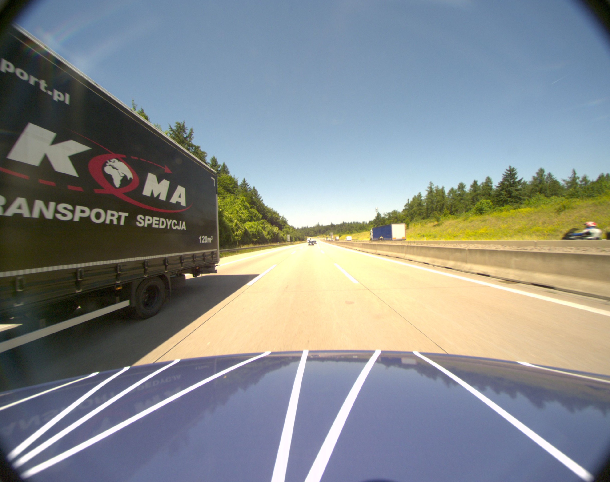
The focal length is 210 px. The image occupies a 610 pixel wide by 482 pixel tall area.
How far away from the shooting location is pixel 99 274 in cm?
327

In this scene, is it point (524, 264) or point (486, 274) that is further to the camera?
point (486, 274)

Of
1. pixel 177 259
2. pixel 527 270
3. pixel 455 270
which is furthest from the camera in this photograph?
pixel 455 270

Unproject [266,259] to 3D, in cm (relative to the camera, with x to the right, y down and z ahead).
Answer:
(-341, 144, 1852)

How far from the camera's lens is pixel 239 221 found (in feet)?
130

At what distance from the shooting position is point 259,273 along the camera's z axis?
36.0 feet

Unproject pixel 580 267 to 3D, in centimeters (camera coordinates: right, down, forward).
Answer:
(683, 60, 533)

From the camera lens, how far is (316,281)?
27.9 ft

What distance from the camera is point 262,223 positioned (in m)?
54.9

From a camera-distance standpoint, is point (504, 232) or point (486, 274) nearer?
point (486, 274)

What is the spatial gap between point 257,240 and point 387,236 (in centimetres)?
2817

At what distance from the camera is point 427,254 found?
485 inches

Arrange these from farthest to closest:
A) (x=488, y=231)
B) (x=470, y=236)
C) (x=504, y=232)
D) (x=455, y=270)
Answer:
1. (x=470, y=236)
2. (x=488, y=231)
3. (x=504, y=232)
4. (x=455, y=270)

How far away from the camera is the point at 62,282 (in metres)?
2.77

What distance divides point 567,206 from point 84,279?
47051mm

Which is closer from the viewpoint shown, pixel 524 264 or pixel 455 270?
pixel 524 264

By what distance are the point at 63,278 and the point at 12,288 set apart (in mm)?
439

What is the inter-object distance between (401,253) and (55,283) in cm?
1666

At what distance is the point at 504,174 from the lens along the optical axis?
7761cm

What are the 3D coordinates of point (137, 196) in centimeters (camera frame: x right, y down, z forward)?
(-317, -88, 403)

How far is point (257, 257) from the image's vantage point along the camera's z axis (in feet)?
71.0

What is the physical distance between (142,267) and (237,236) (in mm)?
34388

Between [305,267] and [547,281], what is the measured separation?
9.65 meters
